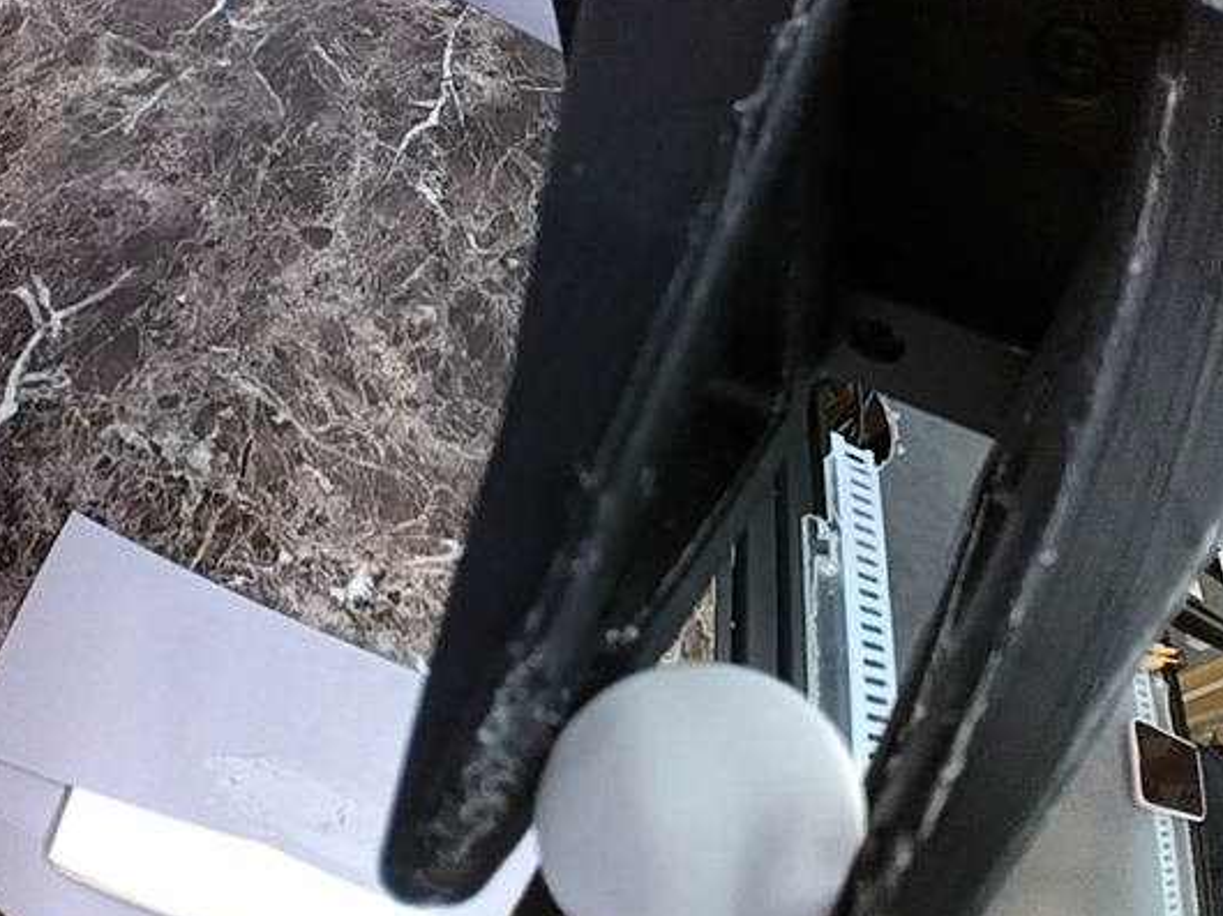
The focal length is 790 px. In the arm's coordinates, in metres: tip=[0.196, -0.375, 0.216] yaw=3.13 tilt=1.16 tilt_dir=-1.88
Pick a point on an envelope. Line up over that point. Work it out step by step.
Envelope: pixel (148, 691)
Spot straight below the gripper: (358, 884)
Error right in the image ≈ -0.084 m
Error up in the image ≈ 0.048 m
Image right, in the arm's axes = (cos(yaw), sin(yaw)) = (cos(3.13), sin(3.13)) = (-1.000, 0.012)
Image up, in the arm's axes = (-sin(yaw), cos(yaw)) = (-0.012, -1.000)
Move = error right × image right + error up × image up = -0.084 × (-1.000, 0.012) + 0.048 × (-0.012, -1.000) = (0.083, -0.049) m
Target = tip + move = (0.196, -0.375) + (0.083, -0.049) = (0.279, -0.424) m
Length of the move = √(0.083² + (-0.049)²) = 0.096 m
Lined up before the move (within 0.02 m)? 0.096 ≥ 0.02, so no
